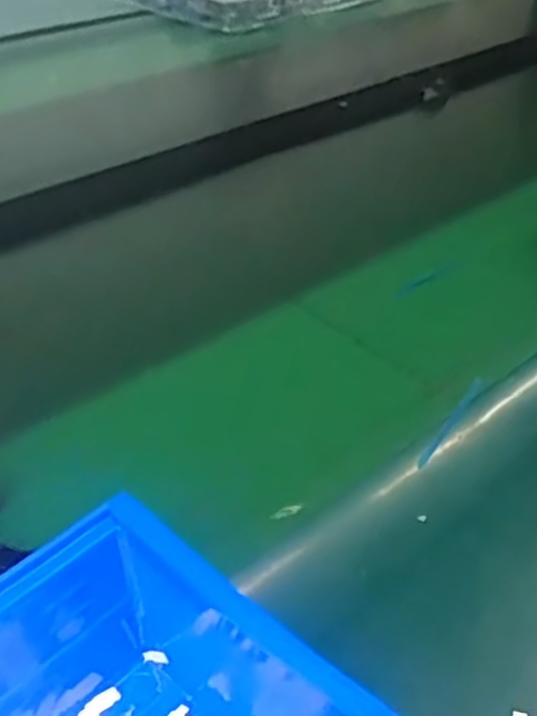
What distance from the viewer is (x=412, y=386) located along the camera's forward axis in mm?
391

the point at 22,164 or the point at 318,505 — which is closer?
the point at 318,505

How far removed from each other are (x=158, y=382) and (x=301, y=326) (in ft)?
0.29

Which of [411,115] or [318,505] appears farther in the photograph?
[411,115]

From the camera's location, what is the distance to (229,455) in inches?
13.80

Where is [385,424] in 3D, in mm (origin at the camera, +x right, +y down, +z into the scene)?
(57, 33, 364)

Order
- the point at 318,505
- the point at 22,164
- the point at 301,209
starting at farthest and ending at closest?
1. the point at 22,164
2. the point at 301,209
3. the point at 318,505

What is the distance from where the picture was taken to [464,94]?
0.74 metres

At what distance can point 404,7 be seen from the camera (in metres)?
0.96

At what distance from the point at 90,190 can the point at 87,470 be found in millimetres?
264

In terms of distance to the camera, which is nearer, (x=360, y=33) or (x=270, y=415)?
(x=270, y=415)

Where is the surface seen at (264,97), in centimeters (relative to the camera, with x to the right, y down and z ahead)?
(0.0, -25.5, 80.6)

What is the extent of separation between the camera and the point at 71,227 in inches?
20.34

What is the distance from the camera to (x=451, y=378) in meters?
0.40

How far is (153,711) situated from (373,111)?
568 millimetres

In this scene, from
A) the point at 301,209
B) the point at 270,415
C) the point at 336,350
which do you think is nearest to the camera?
the point at 270,415

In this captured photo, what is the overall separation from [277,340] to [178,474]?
0.358 feet

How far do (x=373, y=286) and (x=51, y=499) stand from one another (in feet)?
0.74

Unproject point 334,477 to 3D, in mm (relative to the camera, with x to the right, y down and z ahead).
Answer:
(30, 54, 336)

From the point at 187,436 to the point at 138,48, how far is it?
0.62m

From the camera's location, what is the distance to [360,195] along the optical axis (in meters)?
0.65

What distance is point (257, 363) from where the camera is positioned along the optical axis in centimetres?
40.2

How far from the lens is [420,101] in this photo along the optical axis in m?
0.71
